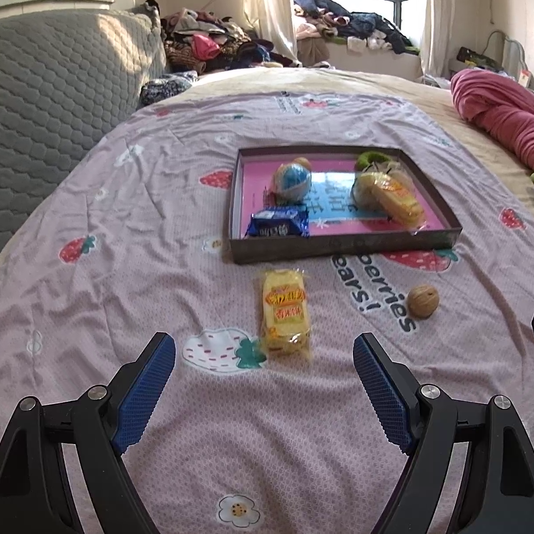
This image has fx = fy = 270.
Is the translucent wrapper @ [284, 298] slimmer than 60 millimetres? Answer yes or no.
Yes
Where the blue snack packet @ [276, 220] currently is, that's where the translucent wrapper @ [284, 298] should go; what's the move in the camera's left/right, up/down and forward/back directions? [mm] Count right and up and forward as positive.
(-5, 78, 51)
